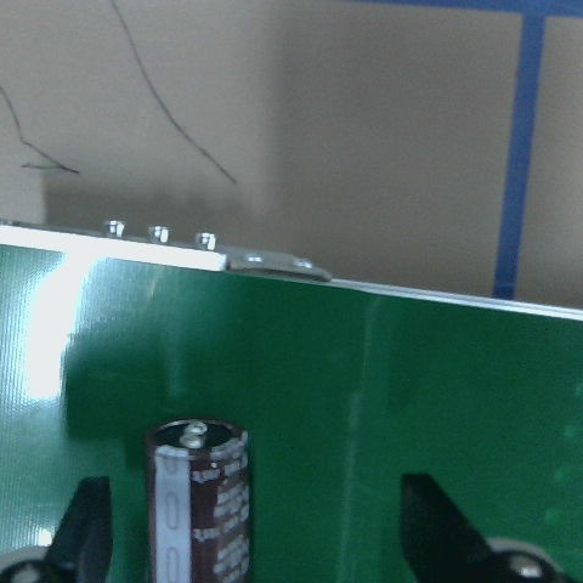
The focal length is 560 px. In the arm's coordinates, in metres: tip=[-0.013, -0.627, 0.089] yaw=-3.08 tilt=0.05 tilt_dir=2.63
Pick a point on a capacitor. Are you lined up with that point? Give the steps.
Capacitor: at (201, 498)
Going straight down, the gripper lands at: (250, 489)
Gap right in the image ≈ -0.014 m
Gap up in the image ≈ 0.000 m
Image right, in the arm's axes = (cos(yaw), sin(yaw)) = (cos(-3.08), sin(-3.08)) = (-0.998, -0.062)
Image up, in the arm's axes = (-sin(yaw), cos(yaw)) = (0.062, -0.998)
Move = gap right * image right + gap up * image up = -0.014 * (-0.998, -0.062) + 0.000 * (0.062, -0.998) = (0.014, 0.001) m
Target = tip + move = (-0.013, -0.627) + (0.014, 0.001) = (0.001, -0.626) m
Distance to move = sqrt(0.014^2 + 0.001^2) = 0.014 m
Lined up (within 0.02 m)? 0.014 < 0.02, so yes
